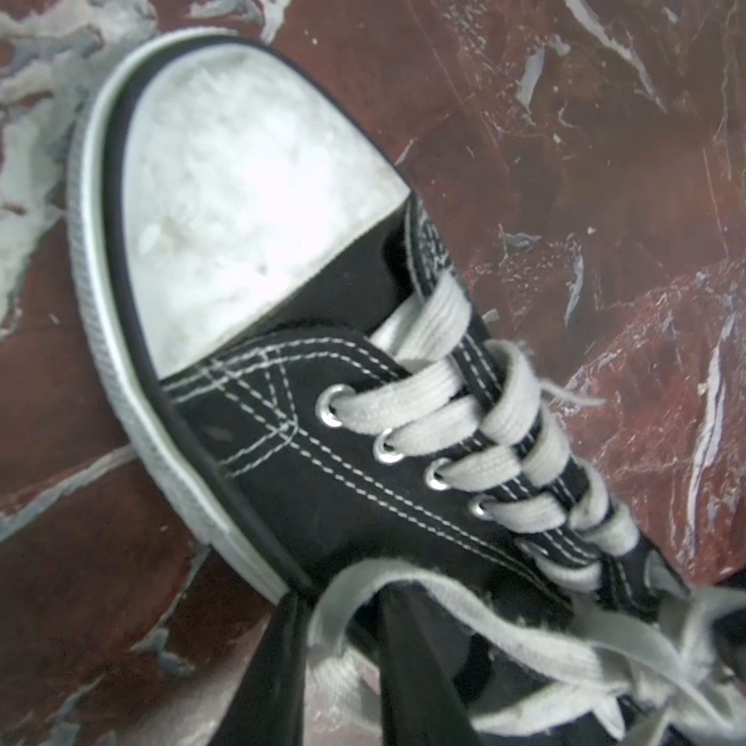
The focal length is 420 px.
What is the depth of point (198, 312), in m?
0.078
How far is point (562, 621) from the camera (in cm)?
10.8
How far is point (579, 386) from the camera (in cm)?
17.4
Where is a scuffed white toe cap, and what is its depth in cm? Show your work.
Location: (257, 182)
Opposite edges: (127, 261), (327, 99)
Span in the image = √((327 - 127)² + (261 - 99)²) = 257 px
Actual span ≈ 5.3 cm
Depth = focal length × actual span / span in the image = 420 × 5.3 / 257 = 8.7 cm
